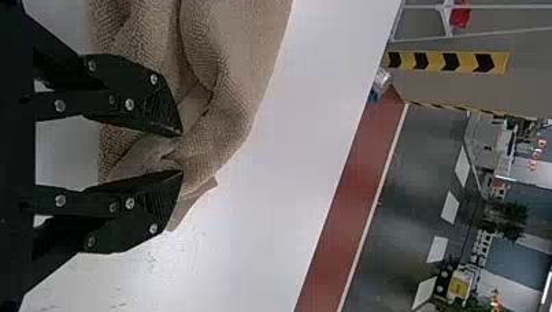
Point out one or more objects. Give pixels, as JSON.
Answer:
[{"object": "towel", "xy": [229, 78]}]

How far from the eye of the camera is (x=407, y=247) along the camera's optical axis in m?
4.306

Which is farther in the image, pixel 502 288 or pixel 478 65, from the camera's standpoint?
pixel 502 288

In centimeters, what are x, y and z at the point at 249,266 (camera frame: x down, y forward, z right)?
(12.5, 34.0, -2.9)

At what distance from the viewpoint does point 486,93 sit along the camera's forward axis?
207.1 centimetres

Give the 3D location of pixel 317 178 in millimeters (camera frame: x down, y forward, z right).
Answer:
(31, 405, 56)

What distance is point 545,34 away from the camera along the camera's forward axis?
5.179 ft

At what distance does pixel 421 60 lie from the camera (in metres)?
2.012

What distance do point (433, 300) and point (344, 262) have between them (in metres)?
5.922

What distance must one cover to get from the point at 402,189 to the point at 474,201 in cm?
759.6

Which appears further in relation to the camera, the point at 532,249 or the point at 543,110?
the point at 532,249

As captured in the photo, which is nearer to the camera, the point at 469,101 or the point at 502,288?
the point at 469,101

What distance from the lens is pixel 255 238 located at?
13.33 inches

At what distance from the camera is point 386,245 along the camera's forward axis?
11.635ft

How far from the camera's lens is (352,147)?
230.6 cm

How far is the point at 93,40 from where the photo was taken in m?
0.187

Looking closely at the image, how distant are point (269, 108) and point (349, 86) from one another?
6.35 inches

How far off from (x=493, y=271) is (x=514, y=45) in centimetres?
1413.2
